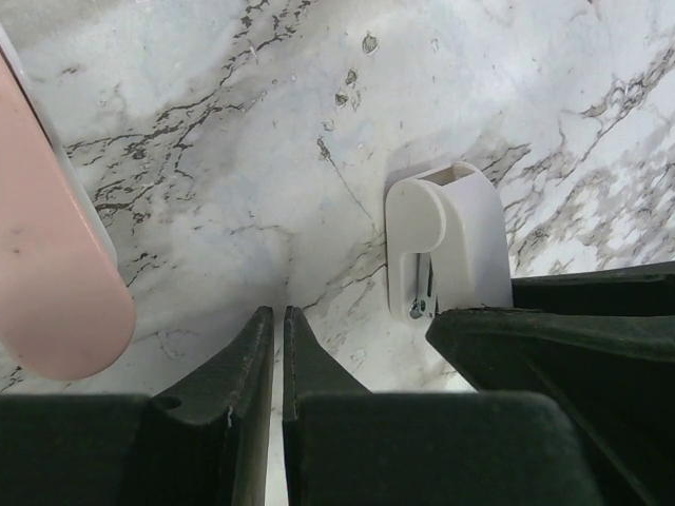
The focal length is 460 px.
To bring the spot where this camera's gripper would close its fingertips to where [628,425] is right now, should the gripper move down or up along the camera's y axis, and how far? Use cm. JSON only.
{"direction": "down", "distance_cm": 2.2}

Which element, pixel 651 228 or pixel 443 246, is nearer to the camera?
pixel 443 246

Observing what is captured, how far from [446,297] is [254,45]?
0.099m

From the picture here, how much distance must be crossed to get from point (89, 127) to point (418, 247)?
105 millimetres

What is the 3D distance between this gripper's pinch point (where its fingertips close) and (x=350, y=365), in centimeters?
5.0

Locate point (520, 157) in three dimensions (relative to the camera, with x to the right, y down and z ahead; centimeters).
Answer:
(8.0, -4.2, 20.8)

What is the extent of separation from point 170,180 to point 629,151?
10.07 inches

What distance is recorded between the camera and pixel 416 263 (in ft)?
0.551

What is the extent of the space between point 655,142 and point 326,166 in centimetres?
23.5

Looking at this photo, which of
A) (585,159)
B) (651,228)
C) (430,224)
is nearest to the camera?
(430,224)

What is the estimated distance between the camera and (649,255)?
329 millimetres

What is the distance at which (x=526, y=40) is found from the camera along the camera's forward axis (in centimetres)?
18.7

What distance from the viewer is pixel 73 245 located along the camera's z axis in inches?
2.95

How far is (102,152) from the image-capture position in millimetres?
107

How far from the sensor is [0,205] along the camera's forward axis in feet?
0.224

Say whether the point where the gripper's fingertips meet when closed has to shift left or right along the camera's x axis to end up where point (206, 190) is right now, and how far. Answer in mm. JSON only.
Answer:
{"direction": "left", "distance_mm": 18}

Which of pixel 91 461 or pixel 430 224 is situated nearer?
pixel 91 461

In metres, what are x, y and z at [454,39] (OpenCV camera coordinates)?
(0.040, -0.075, 0.164)

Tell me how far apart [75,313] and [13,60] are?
4.4 centimetres

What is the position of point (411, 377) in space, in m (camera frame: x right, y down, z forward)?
(0.033, 0.057, 0.211)

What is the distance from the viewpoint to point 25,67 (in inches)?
3.67

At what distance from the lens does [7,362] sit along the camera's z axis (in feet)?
0.354

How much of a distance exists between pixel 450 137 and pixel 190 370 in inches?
4.97

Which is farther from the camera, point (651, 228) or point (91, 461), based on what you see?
point (651, 228)

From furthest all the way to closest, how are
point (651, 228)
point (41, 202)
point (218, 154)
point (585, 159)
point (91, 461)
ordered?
point (651, 228), point (585, 159), point (218, 154), point (41, 202), point (91, 461)

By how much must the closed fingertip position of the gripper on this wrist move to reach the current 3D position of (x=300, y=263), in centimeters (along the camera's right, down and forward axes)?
(0.6, -1.7, 0.5)

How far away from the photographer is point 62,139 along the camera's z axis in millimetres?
101
